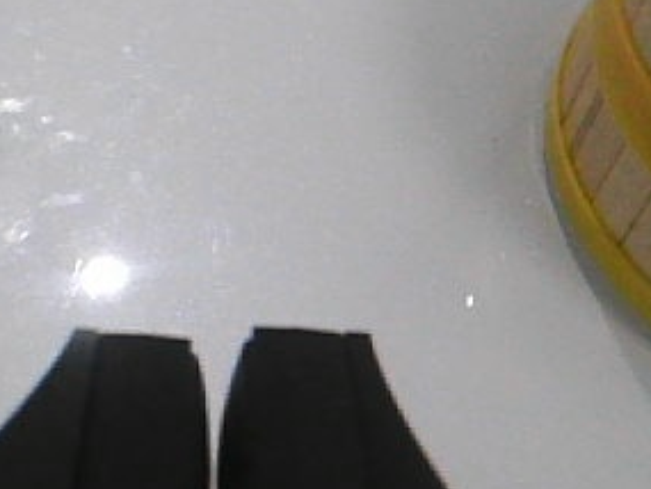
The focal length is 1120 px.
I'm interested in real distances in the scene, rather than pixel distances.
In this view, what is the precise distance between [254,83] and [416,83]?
0.206 ft

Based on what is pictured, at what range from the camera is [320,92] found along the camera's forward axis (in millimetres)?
425

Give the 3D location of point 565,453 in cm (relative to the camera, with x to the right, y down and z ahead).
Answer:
(7.3, 6.3, 36.0)

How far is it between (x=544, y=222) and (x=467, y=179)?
0.101 feet

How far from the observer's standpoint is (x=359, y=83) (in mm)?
430

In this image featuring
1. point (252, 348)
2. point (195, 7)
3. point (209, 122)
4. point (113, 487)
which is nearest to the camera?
point (113, 487)

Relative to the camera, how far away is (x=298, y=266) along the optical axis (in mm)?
382

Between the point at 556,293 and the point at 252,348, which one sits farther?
the point at 556,293

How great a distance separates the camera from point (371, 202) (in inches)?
15.77

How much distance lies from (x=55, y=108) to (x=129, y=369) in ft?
1.030

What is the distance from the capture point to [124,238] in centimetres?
37.8

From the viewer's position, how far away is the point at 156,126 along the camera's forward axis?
0.405 metres

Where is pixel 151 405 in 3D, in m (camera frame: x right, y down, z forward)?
(-0.015, 0.014, 0.099)

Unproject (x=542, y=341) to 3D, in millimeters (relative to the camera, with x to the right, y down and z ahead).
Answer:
(70, 31, 380)

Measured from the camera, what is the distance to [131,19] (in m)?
0.432

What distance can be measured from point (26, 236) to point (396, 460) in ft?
0.984

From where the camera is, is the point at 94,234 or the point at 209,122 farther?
the point at 209,122

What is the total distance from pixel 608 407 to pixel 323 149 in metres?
0.130

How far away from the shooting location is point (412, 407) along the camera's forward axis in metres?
0.360

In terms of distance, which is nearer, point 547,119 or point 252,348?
point 252,348

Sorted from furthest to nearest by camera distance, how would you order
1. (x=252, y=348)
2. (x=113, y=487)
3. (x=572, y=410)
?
(x=572, y=410) → (x=252, y=348) → (x=113, y=487)

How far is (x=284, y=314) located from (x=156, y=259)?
4.7 centimetres

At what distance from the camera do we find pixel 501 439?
35.9 centimetres
